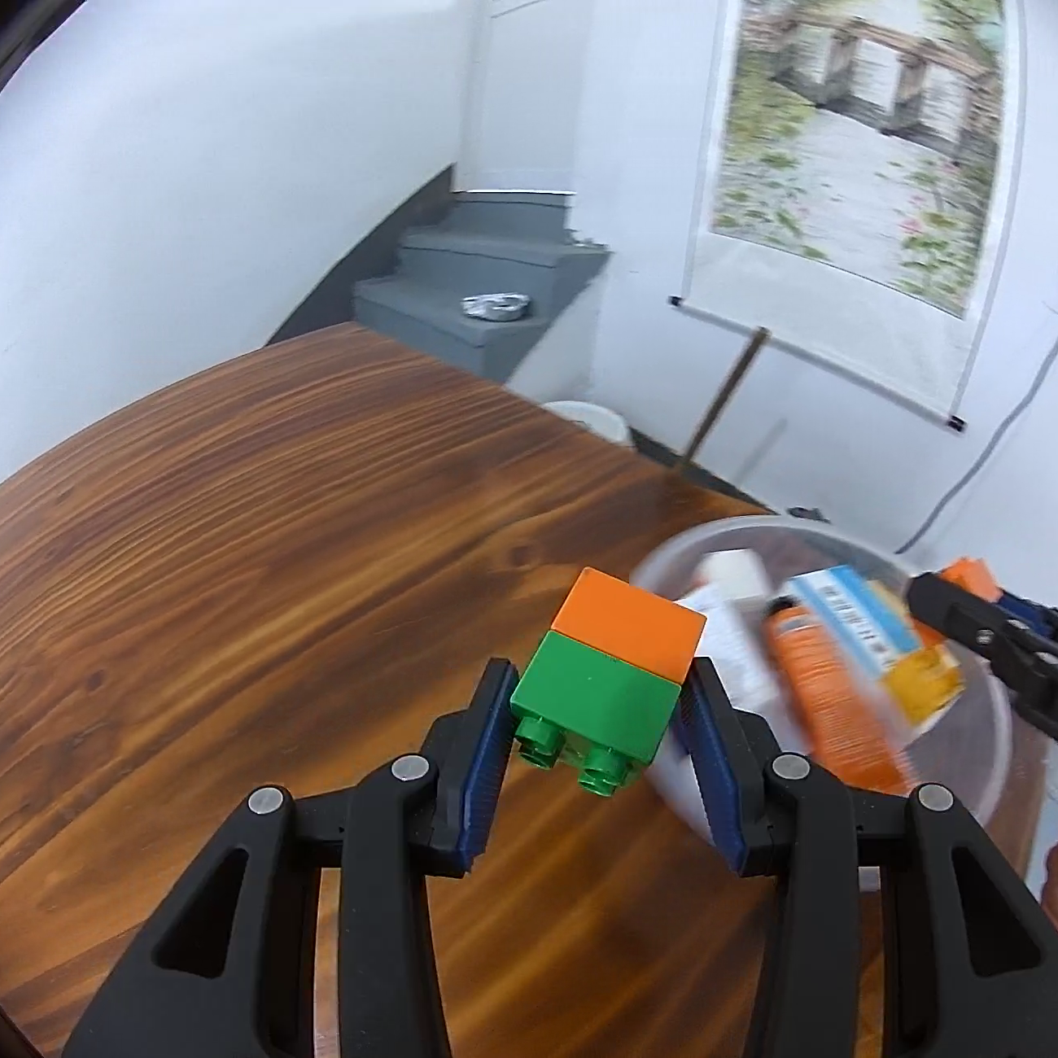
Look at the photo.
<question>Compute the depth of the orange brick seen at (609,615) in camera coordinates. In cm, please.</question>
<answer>10.9 cm</answer>
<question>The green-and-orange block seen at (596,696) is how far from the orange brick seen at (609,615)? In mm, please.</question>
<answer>19 mm</answer>
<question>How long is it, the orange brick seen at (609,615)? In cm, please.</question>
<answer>3.0 cm</answer>
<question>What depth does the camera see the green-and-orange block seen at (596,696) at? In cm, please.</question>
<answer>9.8 cm</answer>
